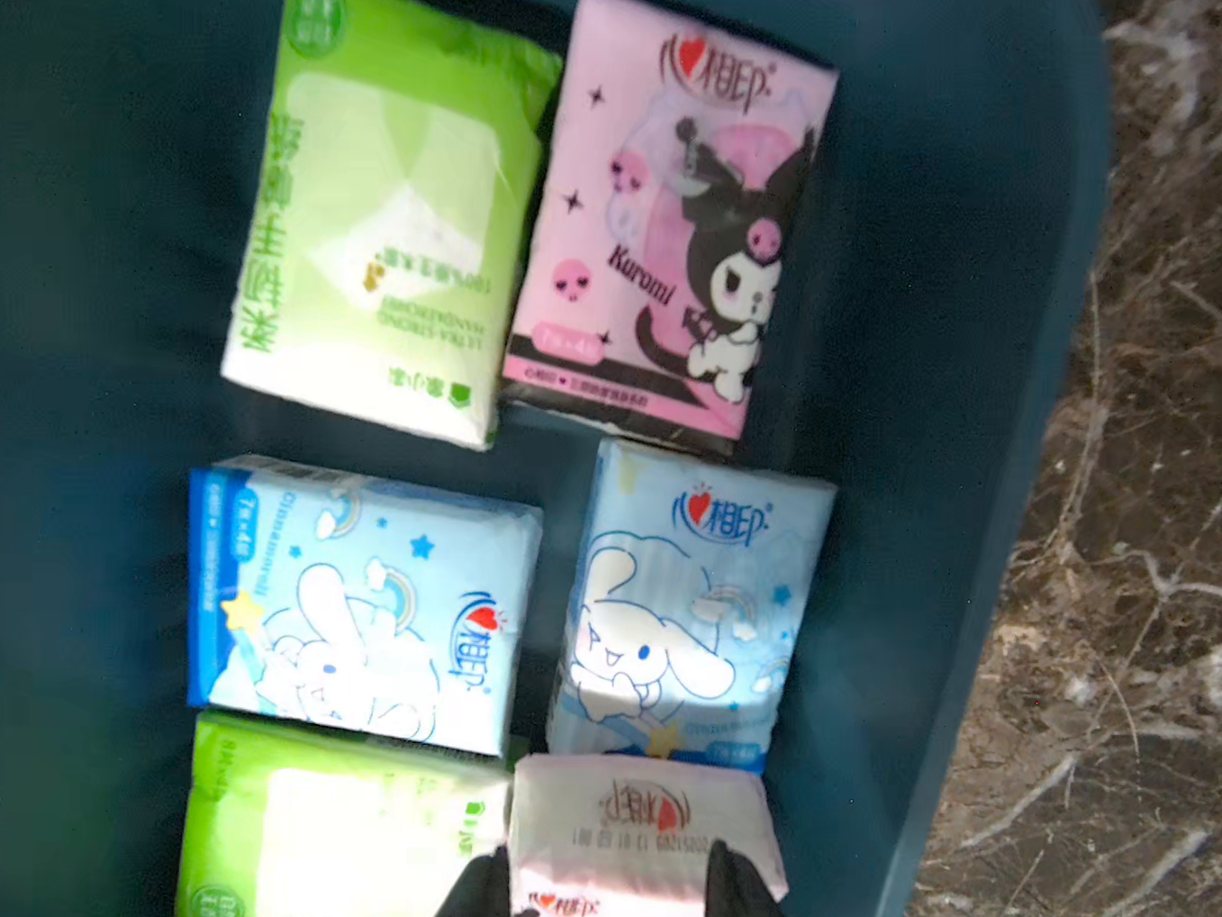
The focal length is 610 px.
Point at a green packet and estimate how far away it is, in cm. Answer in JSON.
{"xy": [384, 256], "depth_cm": 11.3}
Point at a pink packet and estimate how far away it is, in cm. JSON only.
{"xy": [690, 117], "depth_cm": 11.2}
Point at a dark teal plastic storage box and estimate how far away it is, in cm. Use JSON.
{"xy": [95, 83], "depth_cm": 9.6}
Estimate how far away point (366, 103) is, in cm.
10.8
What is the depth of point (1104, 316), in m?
0.159
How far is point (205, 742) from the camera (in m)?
0.135
